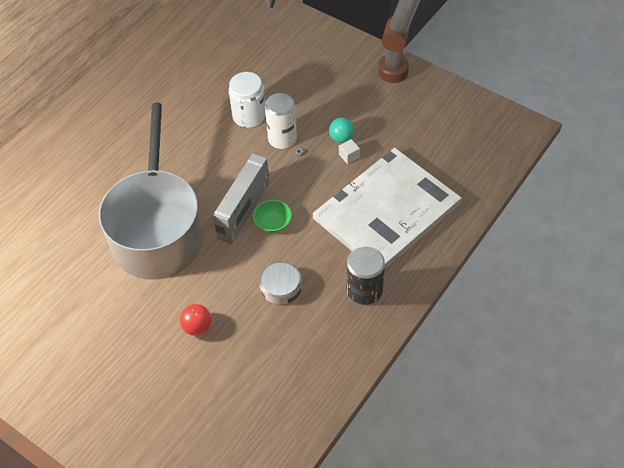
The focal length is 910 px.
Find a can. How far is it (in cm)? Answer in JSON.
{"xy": [281, 120], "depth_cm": 198.5}
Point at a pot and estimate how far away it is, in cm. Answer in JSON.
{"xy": [152, 218], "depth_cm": 196.6}
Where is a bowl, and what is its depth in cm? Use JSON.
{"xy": [272, 215], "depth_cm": 196.1}
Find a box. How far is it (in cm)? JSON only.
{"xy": [388, 207], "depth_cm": 194.4}
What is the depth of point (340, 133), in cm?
203.4
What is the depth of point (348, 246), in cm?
190.9
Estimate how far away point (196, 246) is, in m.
1.885
